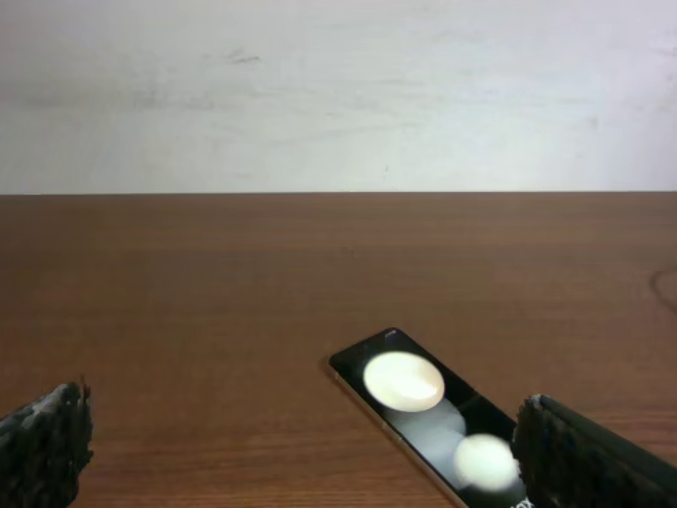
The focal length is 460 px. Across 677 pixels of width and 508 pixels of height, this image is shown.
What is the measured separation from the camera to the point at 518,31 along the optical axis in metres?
0.550

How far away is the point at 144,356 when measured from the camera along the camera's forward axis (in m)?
0.345

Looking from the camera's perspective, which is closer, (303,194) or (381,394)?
(381,394)

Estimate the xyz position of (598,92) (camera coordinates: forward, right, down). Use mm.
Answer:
(597, 329, -205)

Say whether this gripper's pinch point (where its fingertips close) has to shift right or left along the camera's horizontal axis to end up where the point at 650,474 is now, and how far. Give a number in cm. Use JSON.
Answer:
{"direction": "right", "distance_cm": 5.0}

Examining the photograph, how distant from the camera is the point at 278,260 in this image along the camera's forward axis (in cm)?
47.7

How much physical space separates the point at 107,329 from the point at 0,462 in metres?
0.336

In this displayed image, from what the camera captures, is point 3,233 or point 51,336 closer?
point 51,336

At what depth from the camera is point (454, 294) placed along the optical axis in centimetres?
43.7

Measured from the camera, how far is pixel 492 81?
57.6 cm

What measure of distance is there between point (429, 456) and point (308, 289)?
0.195 metres

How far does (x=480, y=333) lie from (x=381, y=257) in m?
0.139

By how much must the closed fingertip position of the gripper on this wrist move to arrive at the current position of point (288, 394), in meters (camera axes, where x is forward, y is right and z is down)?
(0.226, -0.029, 0.065)

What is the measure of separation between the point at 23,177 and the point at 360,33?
1.538 ft

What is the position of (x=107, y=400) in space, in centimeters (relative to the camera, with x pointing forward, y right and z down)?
(30.7, -16.0, 10.1)

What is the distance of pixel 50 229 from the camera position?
51.5 centimetres

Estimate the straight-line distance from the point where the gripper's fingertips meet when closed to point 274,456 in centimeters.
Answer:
20.6

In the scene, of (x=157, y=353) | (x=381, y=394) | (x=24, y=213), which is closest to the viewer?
(x=381, y=394)

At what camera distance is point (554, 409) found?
0.295 feet

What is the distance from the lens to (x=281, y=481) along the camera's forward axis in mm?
264

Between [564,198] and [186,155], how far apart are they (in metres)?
0.515

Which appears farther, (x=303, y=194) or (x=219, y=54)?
(x=303, y=194)

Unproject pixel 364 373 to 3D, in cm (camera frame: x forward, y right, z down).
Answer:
(34.1, 1.9, 8.8)

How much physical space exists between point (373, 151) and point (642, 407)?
0.406m

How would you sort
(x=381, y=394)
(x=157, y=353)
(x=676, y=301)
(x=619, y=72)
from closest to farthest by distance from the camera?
(x=381, y=394), (x=157, y=353), (x=676, y=301), (x=619, y=72)

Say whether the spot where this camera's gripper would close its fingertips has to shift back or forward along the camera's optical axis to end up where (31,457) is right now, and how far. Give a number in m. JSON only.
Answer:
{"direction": "back", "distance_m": 0.022}

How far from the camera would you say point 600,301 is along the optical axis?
0.436 metres
